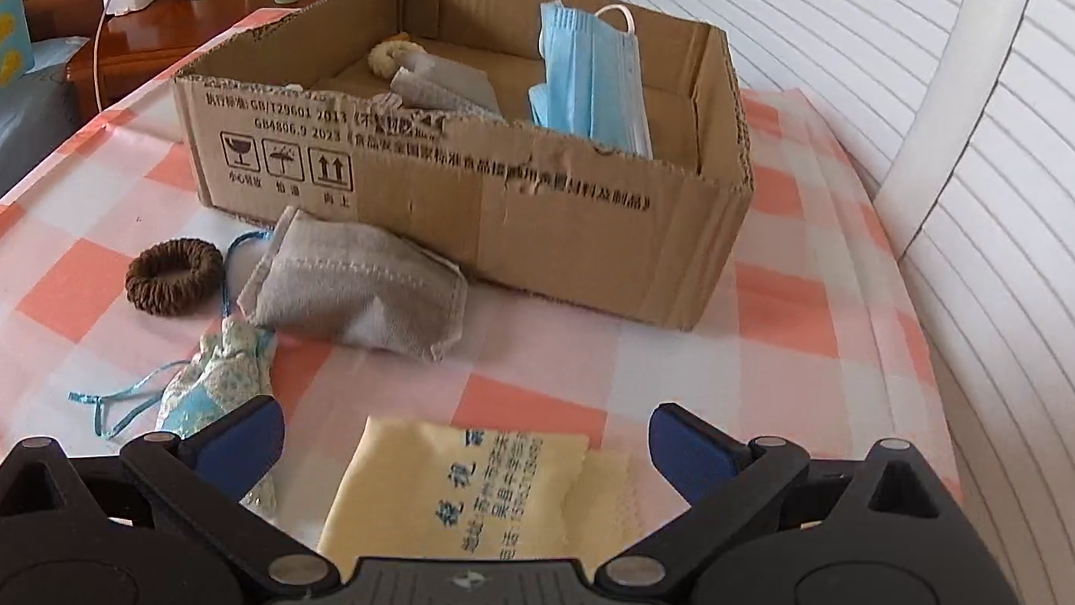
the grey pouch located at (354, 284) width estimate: 50 mm
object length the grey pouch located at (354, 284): 89 mm
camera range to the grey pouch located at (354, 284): 216 mm
